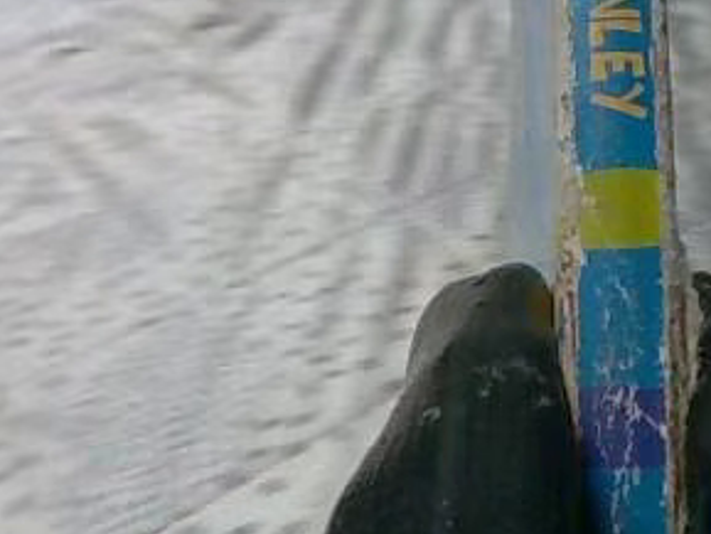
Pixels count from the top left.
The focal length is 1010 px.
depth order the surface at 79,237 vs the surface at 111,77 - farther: surface at 111,77
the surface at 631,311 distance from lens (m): 0.071
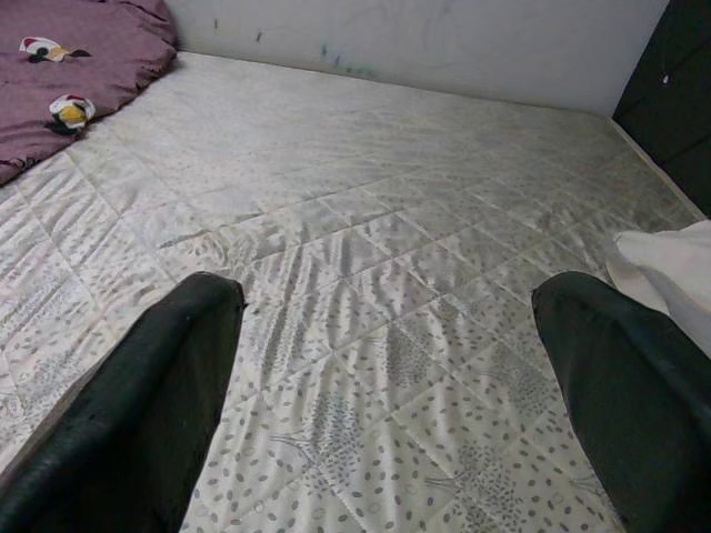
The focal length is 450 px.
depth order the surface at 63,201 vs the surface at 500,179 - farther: surface at 500,179
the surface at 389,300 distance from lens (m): 0.604
